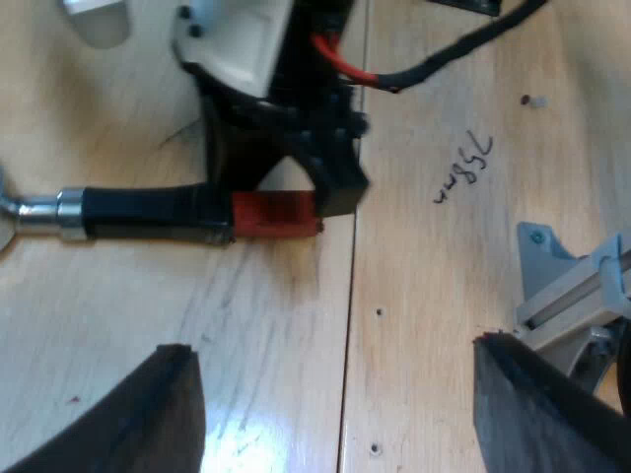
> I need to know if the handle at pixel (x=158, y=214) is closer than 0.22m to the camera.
no
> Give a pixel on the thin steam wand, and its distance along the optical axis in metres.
I don't see the thin steam wand anywhere in the frame.
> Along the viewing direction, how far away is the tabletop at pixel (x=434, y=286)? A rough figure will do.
about 0.34m
